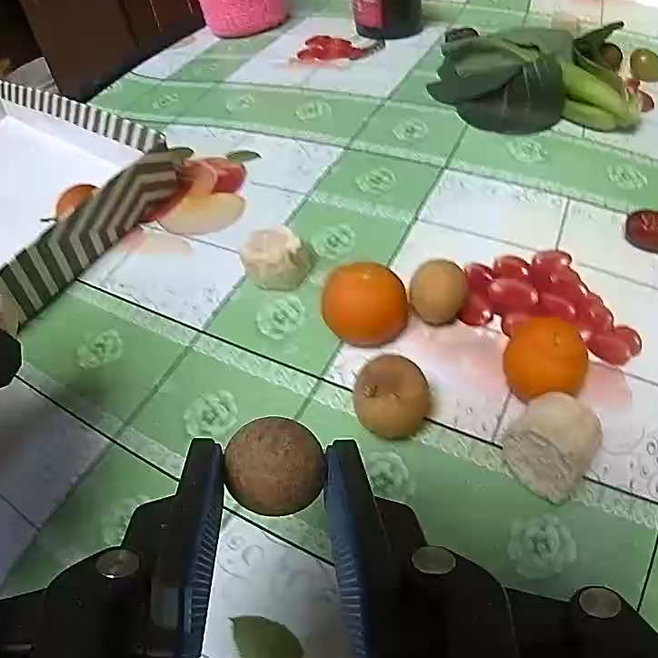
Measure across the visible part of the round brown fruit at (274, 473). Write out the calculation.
Real size ≈ 2.2 cm
Edges: (274, 416), (274, 517)
Size in the image = 517 − 416 = 101 px
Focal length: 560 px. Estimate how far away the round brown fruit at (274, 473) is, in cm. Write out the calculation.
Distance = focal length × real size / size in the image = 560 × 2.2 / 101 = 12.2 cm
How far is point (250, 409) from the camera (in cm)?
20.5
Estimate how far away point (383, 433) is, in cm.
17.5
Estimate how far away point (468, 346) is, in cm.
20.2
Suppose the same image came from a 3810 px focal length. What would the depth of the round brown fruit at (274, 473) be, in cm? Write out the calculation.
Distance = focal length × real size / size in the image = 3810 × 2.2 / 101 = 83.0 cm
